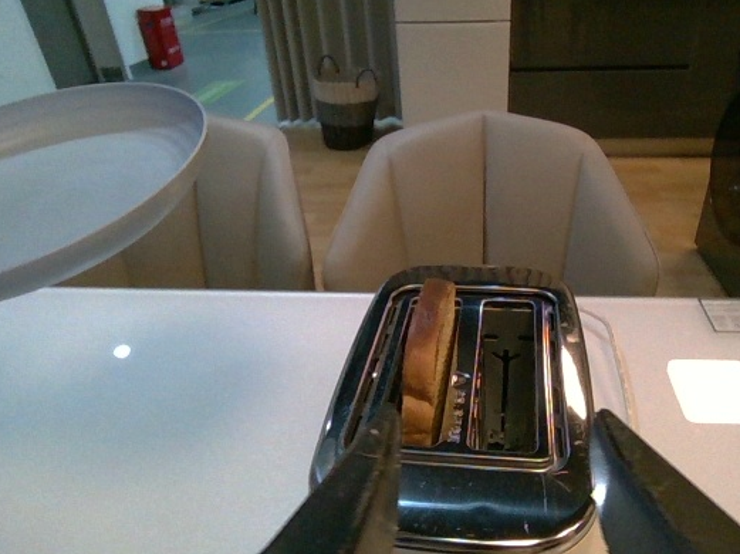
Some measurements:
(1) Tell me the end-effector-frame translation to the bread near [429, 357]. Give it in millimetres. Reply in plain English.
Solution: It's 18 mm to the left, 112 mm down and 175 mm forward in the gripper's frame.
